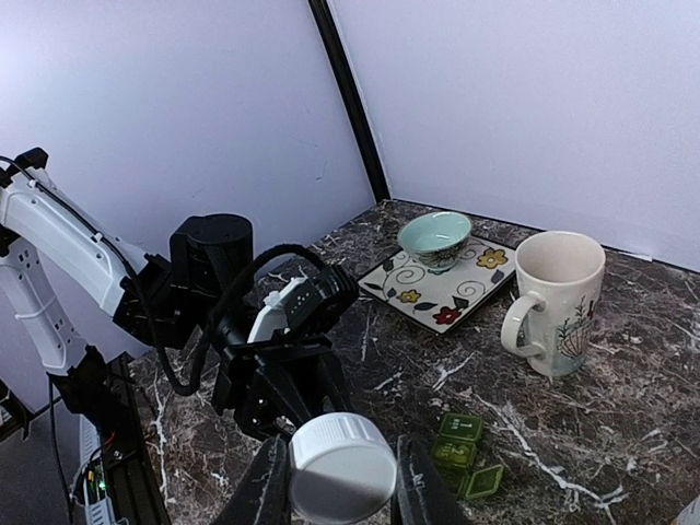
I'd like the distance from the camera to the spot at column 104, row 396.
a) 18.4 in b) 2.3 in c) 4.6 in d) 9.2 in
a) 18.4 in
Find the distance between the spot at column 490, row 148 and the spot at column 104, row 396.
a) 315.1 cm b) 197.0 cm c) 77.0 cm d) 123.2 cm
c) 77.0 cm
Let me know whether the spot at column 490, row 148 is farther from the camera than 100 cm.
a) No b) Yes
a) No
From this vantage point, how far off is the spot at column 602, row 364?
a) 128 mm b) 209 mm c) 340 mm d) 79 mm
c) 340 mm
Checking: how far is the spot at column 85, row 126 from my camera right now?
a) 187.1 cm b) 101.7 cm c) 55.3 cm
c) 55.3 cm
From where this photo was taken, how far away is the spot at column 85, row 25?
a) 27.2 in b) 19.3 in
b) 19.3 in
